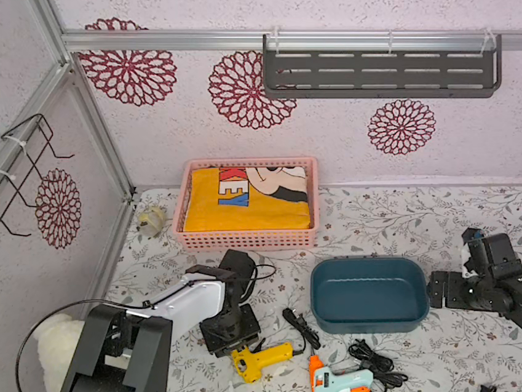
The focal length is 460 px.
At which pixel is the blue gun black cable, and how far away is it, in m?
(382, 368), 0.891 m
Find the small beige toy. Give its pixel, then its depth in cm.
(152, 220), 110.0 cm
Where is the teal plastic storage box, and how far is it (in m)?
(347, 295), 1.031 m
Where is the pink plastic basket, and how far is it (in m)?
(281, 239), 1.075 m
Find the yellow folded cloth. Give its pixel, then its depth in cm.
(261, 197), 112.7 cm
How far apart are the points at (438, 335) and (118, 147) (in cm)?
90.9
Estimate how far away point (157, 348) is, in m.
0.488
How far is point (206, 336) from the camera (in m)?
0.850
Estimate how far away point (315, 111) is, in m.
1.111
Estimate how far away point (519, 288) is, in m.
0.632
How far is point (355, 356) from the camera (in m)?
0.915
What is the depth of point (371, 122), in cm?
114.5
